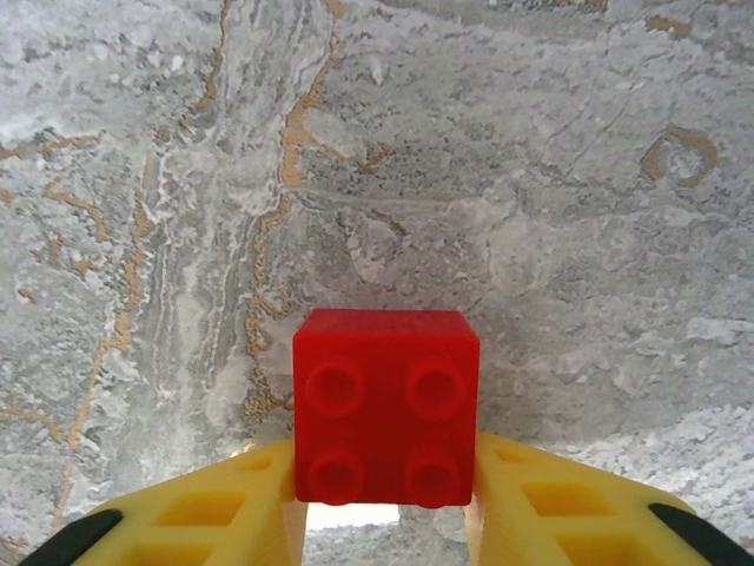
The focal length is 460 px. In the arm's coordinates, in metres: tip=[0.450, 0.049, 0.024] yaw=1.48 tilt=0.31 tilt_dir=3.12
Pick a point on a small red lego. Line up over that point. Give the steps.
Small red lego: pixel (385, 380)
Going straight down, the gripper lands at: (383, 457)
Gap right in the picture ≈ 0.000 m
Gap up in the picture ≈ 0.021 m
Picture right, in the arm's axes = (cos(yaw), sin(yaw)) = (cos(1.48), sin(1.48)) = (0.091, 0.996)
Picture up, in the arm's axes = (-sin(yaw), cos(yaw)) = (-0.996, 0.091)
Move = gap right · picture right + gap up · picture up = 0.000 · (0.091, 0.996) + 0.021 · (-0.996, 0.091) = (-0.021, 0.002) m
Goal = tip + move = (0.450, 0.049) + (-0.021, 0.002) = (0.429, 0.051) m
Length of the move = √((-0.021)² + 0.002²) = 0.021 m
Lined up to begin with (within 0.02 m)? 0.021 ≥ 0.02, so no
